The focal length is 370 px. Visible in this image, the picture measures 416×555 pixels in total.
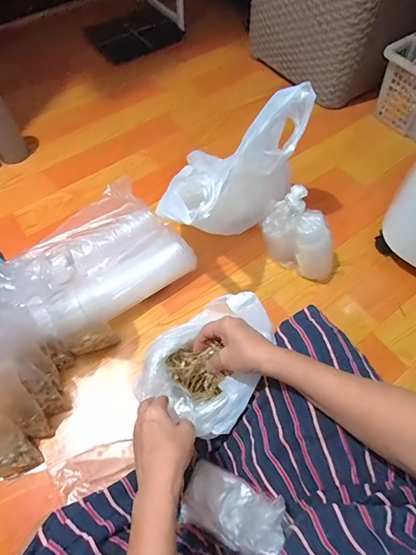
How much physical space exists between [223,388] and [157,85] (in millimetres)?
897

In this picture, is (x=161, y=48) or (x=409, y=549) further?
(x=161, y=48)

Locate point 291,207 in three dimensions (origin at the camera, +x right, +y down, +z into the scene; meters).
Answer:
(0.139, -0.118, 0.617)

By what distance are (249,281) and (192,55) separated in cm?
80.5

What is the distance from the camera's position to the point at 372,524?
371 mm

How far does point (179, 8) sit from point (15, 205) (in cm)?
75.6

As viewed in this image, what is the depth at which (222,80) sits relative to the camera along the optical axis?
39.96 inches

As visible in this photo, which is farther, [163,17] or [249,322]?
[163,17]

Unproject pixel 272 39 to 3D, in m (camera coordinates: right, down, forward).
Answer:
(0.164, -0.607, 0.940)

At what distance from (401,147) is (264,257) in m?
0.50

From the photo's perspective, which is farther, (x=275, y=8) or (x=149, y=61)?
(x=149, y=61)

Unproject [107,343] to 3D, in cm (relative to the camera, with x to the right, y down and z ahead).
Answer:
(-16.5, 10.7, 60.3)

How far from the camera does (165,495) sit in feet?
1.16

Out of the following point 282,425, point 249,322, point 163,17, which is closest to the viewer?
point 282,425

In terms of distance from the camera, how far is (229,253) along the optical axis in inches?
28.40

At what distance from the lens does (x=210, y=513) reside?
1.559 feet

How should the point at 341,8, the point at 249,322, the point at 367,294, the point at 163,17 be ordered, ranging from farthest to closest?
1. the point at 163,17
2. the point at 341,8
3. the point at 367,294
4. the point at 249,322

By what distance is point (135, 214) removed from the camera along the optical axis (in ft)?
2.21

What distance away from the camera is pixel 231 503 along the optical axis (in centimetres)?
42.4

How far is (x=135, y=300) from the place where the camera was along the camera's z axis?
63.5cm

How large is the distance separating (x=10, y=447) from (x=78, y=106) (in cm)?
86.4

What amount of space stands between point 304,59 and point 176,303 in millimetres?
678

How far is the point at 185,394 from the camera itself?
49.3 centimetres
